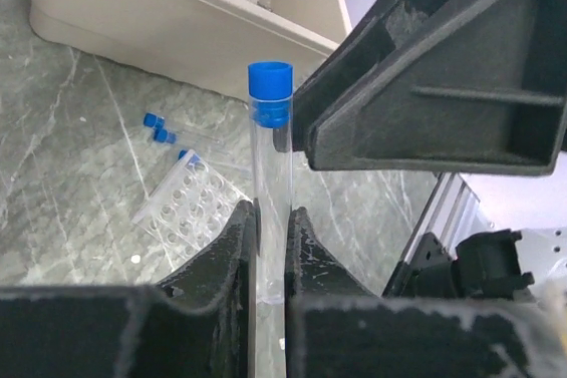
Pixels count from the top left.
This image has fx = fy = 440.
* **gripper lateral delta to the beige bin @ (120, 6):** left: 13.6 cm
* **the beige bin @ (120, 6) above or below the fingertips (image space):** above
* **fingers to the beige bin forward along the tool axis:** 23.3 cm
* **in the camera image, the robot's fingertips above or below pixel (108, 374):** above
